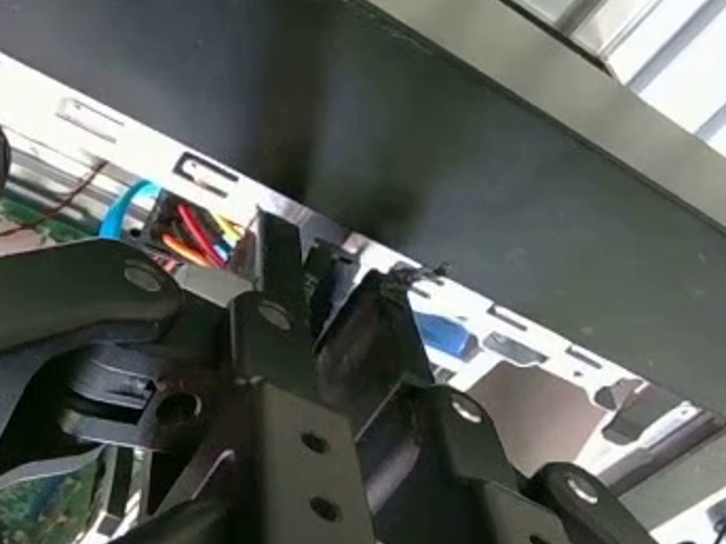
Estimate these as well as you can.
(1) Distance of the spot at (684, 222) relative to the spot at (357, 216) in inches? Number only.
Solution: 2.3
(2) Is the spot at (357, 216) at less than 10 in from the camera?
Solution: yep
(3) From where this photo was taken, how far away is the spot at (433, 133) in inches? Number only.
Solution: 5.6
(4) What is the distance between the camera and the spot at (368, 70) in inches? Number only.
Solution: 5.3
